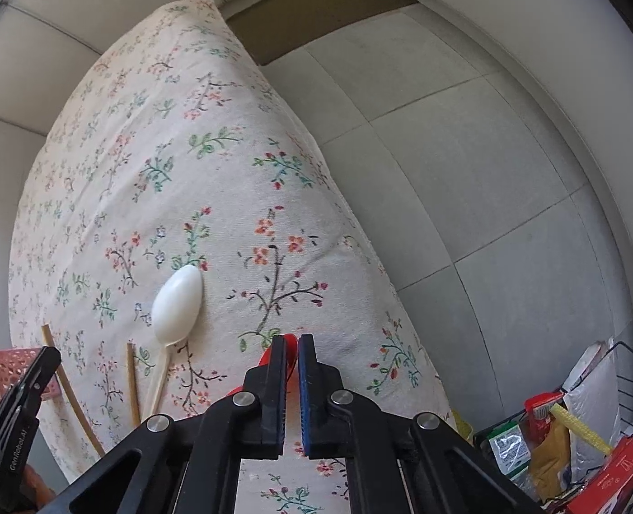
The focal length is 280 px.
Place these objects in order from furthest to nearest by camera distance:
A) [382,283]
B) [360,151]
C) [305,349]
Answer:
1. [360,151]
2. [382,283]
3. [305,349]

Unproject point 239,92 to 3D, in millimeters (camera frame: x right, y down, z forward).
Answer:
(-57, -129, 182)

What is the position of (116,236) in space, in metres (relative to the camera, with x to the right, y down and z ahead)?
(-0.169, -0.020, 0.191)

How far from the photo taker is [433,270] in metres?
0.422

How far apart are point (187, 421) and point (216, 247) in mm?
109

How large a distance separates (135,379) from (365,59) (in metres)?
0.685

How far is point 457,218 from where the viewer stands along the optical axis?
1.374 feet

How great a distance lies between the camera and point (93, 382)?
189 mm

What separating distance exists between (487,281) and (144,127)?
1.656 ft

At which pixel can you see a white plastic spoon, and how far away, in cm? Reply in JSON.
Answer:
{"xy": [177, 305], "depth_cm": 14.8}

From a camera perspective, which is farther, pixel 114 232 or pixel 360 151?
pixel 360 151

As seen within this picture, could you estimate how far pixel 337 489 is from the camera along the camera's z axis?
0.120 meters

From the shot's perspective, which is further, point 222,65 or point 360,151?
point 360,151

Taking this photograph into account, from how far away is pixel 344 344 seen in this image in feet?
0.432

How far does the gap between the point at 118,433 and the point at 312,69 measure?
0.729m

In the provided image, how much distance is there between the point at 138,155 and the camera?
19.7 centimetres

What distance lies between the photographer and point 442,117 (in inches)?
17.41

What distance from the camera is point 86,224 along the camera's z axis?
216 mm

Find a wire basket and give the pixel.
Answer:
(618,375)
